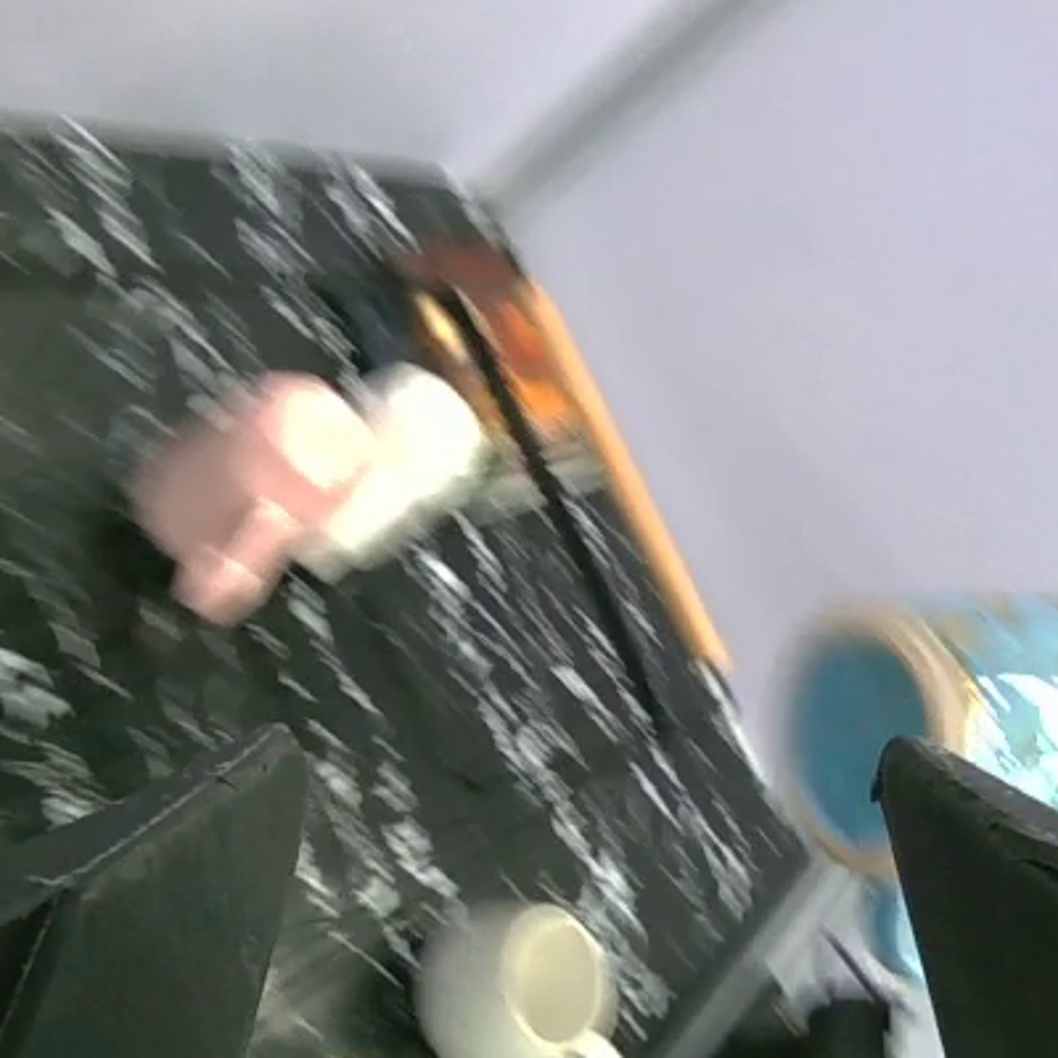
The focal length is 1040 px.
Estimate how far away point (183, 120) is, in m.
0.70
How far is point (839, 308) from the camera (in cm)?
88.9
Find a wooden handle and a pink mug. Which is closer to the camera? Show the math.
Wooden handle: at (673, 564), depth ≈ 61.6 cm
Pink mug: at (255, 474), depth ≈ 51.5 cm
Depths: 51.5 < 61.6
Closer to the camera: pink mug
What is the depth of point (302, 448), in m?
0.52
